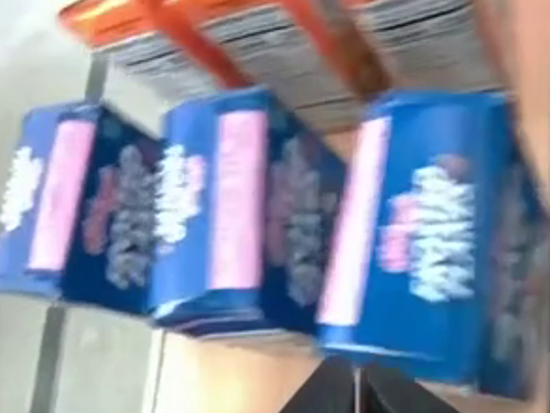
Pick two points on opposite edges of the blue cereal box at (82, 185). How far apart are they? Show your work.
Physical size ≈ 7.1 cm
Endpoints: (64, 298), (96, 104)
Apparent size = √((96 - 64)² + (298 - 104)²) = 197 px
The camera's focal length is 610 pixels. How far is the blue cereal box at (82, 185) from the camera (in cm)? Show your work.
Distance = focal length × physical size / apparent size = 610 × 7.1 / 197 = 22.0 cm
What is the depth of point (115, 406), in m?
1.486
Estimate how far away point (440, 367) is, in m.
0.140
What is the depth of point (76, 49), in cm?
187.8
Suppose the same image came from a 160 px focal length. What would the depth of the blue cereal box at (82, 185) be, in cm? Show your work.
Distance = focal length × physical size / apparent size = 160 × 7.1 / 197 = 5.8 cm
